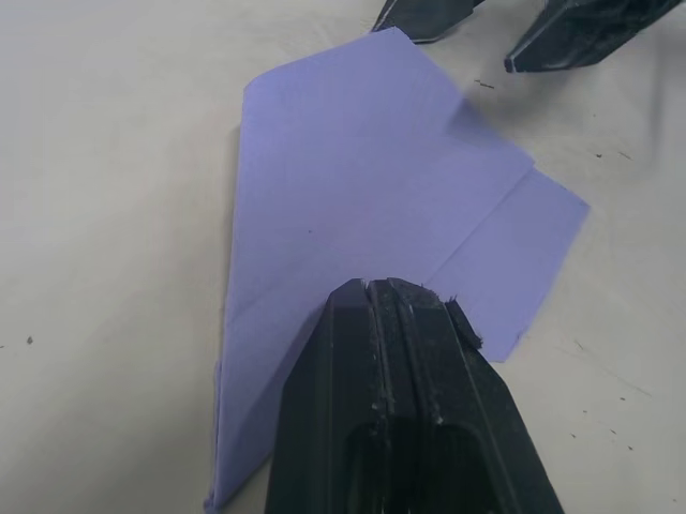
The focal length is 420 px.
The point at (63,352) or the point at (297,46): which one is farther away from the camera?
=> point at (297,46)
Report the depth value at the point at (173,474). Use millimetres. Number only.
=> 78
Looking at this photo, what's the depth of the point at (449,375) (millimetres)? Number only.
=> 62
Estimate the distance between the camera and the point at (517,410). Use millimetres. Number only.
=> 60
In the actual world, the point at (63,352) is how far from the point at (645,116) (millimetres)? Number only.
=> 224
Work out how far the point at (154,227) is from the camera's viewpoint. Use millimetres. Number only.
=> 105
